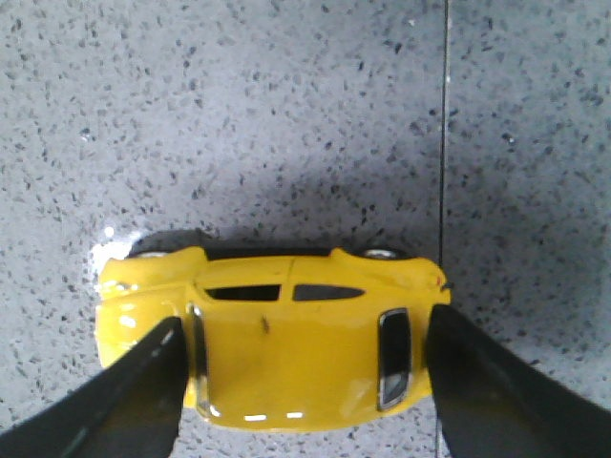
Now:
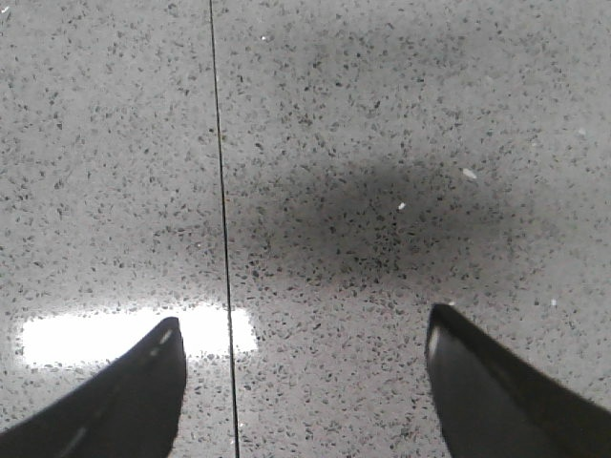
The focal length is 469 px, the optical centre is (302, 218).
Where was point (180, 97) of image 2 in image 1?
[388, 57]
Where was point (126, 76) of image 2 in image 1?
[303, 21]
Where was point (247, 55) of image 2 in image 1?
out of view
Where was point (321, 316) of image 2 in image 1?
hidden
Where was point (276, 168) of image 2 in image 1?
[535, 176]
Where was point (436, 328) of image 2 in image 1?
on the gripper
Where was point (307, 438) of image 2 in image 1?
out of view
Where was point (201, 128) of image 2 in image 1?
[418, 108]
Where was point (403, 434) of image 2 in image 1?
out of view
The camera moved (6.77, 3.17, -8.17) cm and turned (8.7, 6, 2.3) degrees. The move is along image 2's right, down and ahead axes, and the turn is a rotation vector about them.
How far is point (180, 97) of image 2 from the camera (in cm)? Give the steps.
Match in image 1: (388, 57)
Lens distortion: small
With the camera's turn undone = (388, 57) rotated by (-8.7, -6, -2.3) degrees = (331, 133)
Shift in x = 331 - 180 = 151 px
Pixels from centre = 331 - 302 = 29 px
Depth = (focal length × move right - pixels from centre × move ahead) / shift = (469 × 6.77 - 29 × (-8.17)) / 151 = (3175.13 - (-236.93)) / 151 = 3412.06 / 151 = 22.6 cm
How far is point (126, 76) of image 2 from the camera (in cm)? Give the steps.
Match in image 1: (303, 21)
Lens distortion: small
With the camera's turn undone = (303, 21) rotated by (-8.7, -6, -2.3) degrees = (249, 101)
Shift in x = 249 - 126 = 123 px
Pixels from centre = 249 - 302 = -53 px
Depth = (focal length × move right - pixels from centre × move ahead) / shift = (469 × 6.77 - (-53) × (-8.17)) / 123 = (3175.13 - 433.01) / 123 = 2742.12 / 123 = 22.3 cm
